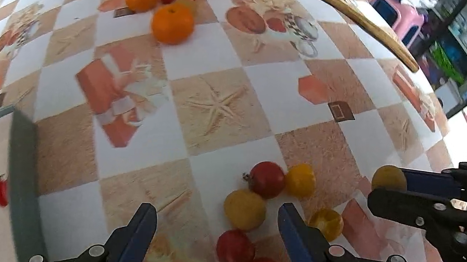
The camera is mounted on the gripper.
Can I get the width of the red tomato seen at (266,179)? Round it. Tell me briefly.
2 cm
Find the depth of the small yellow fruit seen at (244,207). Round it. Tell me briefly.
Close to 12 cm.
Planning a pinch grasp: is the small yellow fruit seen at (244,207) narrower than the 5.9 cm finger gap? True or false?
True
